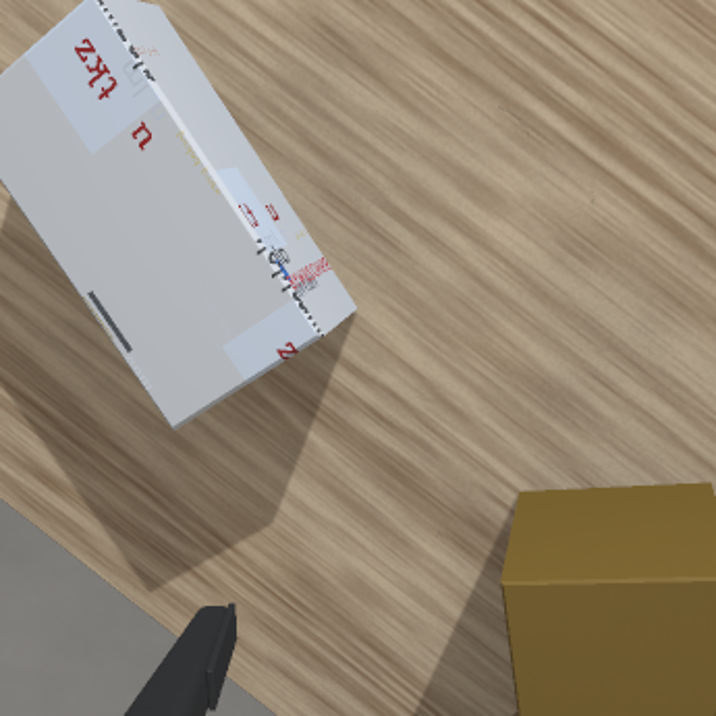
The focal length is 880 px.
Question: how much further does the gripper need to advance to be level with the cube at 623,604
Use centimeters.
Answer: 0.9 centimeters.

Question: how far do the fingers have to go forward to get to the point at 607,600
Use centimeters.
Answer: Close to 0.9 centimeters.

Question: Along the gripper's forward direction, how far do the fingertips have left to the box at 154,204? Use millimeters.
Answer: 38 millimeters from the fingertips.

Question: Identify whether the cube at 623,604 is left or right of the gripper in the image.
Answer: Right, judging by the image.

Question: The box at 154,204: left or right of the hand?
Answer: The answer is left.

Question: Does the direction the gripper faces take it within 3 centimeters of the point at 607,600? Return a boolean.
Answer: True

